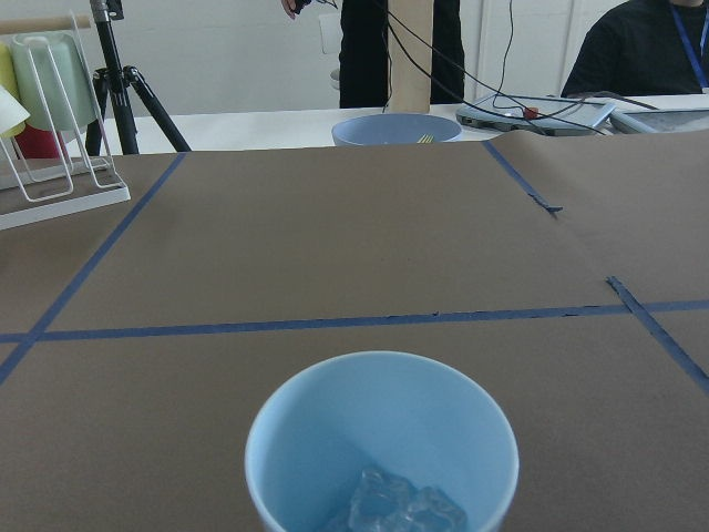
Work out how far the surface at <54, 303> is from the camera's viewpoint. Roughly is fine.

0.37 m

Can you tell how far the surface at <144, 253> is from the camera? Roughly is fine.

0.44 m

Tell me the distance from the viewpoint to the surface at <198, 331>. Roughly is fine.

0.34 m

